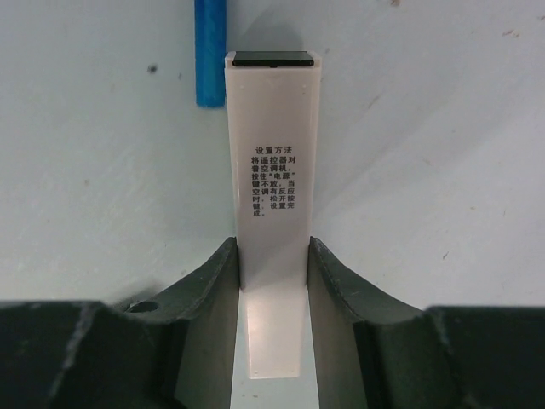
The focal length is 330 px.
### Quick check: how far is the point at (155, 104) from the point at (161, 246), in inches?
2.5 in

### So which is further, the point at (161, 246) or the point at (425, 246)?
the point at (425, 246)

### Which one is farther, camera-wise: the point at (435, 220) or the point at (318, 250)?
the point at (435, 220)

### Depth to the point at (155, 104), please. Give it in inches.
4.7 in

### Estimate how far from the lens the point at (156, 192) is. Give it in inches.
5.3 in

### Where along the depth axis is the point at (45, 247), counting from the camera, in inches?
5.3 in

